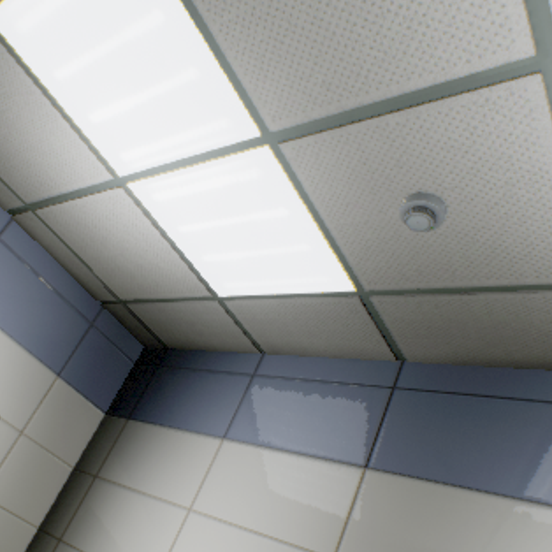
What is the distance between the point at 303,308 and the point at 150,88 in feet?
4.90

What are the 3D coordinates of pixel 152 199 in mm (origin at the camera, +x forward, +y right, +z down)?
(3041, -686, -405)

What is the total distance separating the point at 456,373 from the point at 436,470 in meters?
0.57

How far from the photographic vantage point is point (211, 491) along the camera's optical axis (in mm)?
3322

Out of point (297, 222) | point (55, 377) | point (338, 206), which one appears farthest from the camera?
point (55, 377)

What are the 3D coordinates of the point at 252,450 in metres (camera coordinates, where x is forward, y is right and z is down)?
(3.40, -0.16, 1.09)

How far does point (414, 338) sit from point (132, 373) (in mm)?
2423

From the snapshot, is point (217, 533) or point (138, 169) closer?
point (138, 169)

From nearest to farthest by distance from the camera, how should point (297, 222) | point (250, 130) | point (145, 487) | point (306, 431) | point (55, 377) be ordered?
point (250, 130) < point (297, 222) < point (306, 431) < point (145, 487) < point (55, 377)

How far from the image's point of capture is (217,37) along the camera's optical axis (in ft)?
7.04

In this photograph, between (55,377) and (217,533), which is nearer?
(217,533)

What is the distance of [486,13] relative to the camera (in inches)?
70.8

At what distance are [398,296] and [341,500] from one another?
1.09 metres

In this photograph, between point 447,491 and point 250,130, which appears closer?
point 250,130

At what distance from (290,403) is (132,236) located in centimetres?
143

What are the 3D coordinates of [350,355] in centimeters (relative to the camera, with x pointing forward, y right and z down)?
(353, 43, 51)

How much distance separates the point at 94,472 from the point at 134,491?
51cm

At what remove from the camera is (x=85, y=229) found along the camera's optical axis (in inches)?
140

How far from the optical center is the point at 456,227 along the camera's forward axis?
2.45 m

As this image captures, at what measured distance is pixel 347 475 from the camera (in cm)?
300

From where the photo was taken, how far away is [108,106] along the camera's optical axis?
8.57 ft

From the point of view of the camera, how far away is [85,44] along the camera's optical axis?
238 centimetres

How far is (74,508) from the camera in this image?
375 cm
